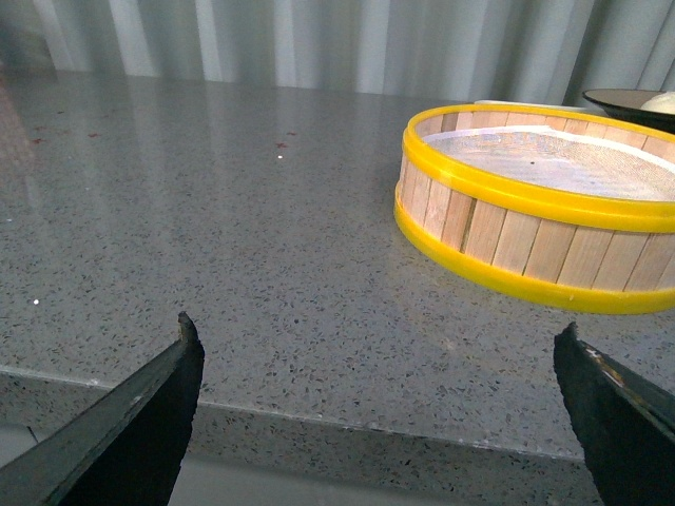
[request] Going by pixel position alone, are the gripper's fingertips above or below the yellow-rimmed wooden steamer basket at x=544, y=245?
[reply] In the 2D image, the gripper's fingertips are below the yellow-rimmed wooden steamer basket at x=544, y=245.
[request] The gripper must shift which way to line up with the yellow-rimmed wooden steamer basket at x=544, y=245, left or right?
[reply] Right, that's it.
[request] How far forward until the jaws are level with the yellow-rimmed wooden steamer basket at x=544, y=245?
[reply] Roughly 0.121 meters ahead of the tips.
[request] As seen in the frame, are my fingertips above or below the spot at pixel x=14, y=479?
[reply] In the frame, the fingertips are above the spot at pixel x=14, y=479.
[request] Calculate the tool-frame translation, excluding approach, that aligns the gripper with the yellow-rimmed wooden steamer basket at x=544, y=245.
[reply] Shift 0.102 meters to the right and 0.036 meters down.
